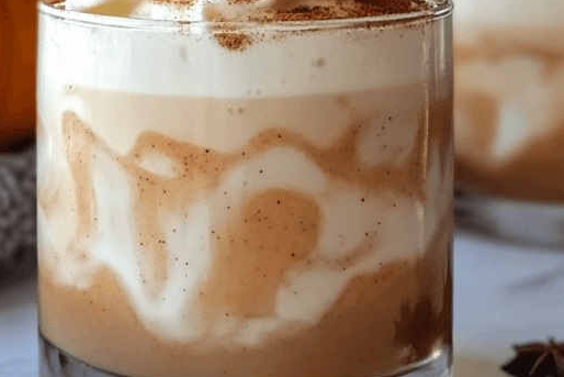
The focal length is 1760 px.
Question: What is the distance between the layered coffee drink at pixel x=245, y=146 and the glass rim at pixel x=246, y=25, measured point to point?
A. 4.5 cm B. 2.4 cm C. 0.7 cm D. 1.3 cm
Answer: B

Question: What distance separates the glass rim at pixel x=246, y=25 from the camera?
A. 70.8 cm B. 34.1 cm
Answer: B

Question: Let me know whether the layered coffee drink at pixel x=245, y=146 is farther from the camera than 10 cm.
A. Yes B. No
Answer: A

